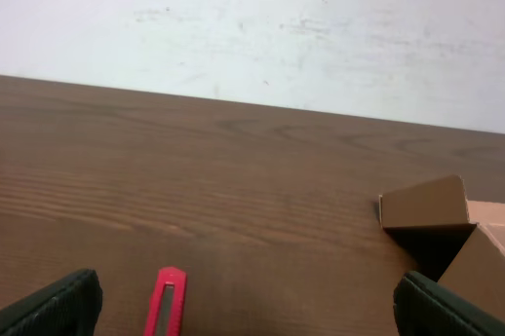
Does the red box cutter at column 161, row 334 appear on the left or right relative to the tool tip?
left

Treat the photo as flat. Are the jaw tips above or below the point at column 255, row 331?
above

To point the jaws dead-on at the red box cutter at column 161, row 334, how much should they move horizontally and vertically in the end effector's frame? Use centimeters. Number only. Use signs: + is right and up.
[-6.0, -13.1]

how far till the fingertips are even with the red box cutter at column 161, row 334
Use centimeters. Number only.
8.3

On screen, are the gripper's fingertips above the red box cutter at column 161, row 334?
yes

